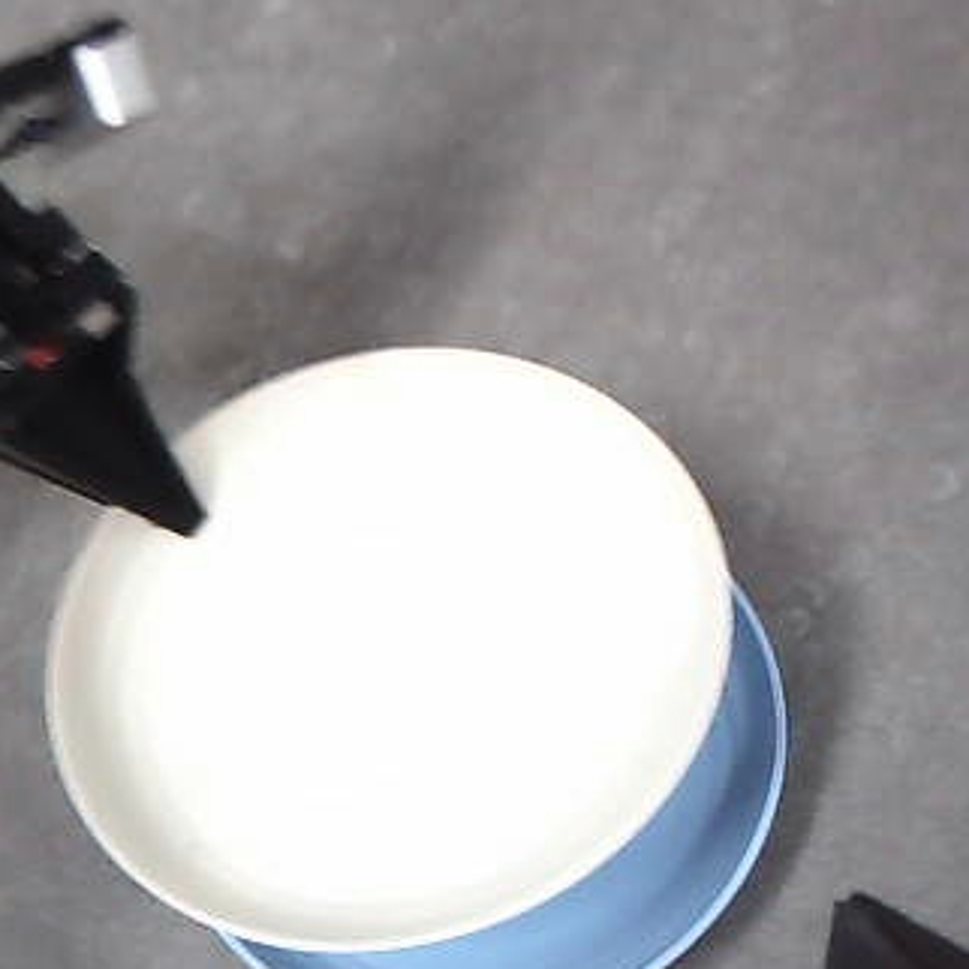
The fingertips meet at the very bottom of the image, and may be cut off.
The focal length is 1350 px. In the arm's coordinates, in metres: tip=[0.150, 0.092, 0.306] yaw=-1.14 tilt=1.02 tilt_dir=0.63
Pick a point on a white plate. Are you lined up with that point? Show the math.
White plate: at (380, 633)
Spot straight below the gripper: below the image
Gap right in the image ≈ -0.051 m
Gap up in the image ≈ 0.193 m
Image right, in the arm's axes = (cos(yaw), sin(yaw)) = (cos(-1.14), sin(-1.14)) = (0.418, -0.909)
Image up, in the arm's axes = (-sin(yaw), cos(yaw)) = (0.909, 0.418)
Move = gap right * image right + gap up * image up = -0.051 * (0.418, -0.909) + 0.193 * (0.909, 0.418) = (0.154, 0.127) m
New position = tip + move = (0.150, 0.092) + (0.154, 0.127) = (0.304, 0.219) m
Length of the move = sqrt(0.154^2 + 0.127^2) = 0.200 m
Lined up (within 0.02 m)? 0.200 >= 0.02, so no
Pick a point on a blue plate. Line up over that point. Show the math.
Blue plate: at (666, 862)
Spot straight below the gripper: below the image
Gap right in the image ≈ 0.022 m
Gap up in the image ≈ 0.132 m
Image right, in the arm's axes = (cos(yaw), sin(yaw)) = (cos(-1.14), sin(-1.14)) = (0.418, -0.909)
Image up, in the arm's axes = (-sin(yaw), cos(yaw)) = (0.909, 0.418)
Move = gap right * image right + gap up * image up = 0.022 * (0.418, -0.909) + 0.132 * (0.909, 0.418) = (0.129, 0.035) m
New position = tip + move = (0.150, 0.092) + (0.129, 0.035) = (0.279, 0.127) m
Length of the move = sqrt(0.129^2 + 0.035^2) = 0.134 m
Lined up already (within 0.02 m)? 0.134 >= 0.02, so no
